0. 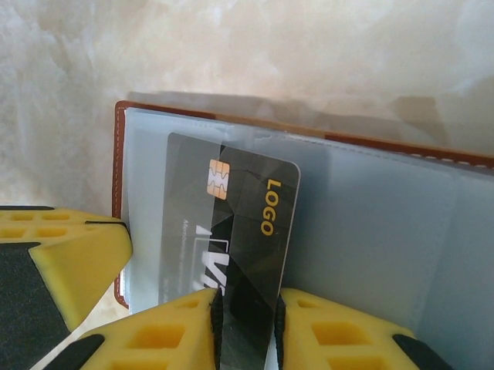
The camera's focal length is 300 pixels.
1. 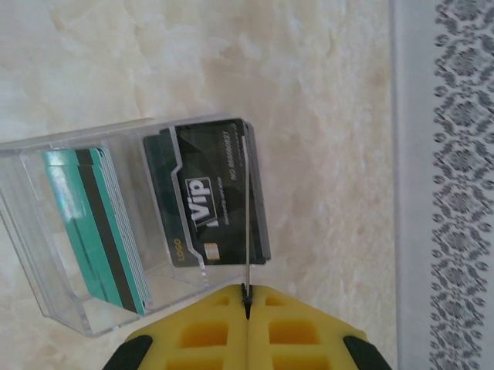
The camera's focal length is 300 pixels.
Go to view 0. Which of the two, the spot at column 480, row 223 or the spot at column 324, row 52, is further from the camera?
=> The spot at column 324, row 52
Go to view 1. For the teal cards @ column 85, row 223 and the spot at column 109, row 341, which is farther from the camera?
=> The spot at column 109, row 341
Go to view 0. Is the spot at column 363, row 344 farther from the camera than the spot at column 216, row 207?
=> No
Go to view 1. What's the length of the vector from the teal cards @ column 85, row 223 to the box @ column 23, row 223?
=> 41mm
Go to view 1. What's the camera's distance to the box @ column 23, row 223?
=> 170mm
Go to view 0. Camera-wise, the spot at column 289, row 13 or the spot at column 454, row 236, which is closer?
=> The spot at column 454, row 236
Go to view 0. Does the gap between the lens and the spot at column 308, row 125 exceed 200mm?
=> No
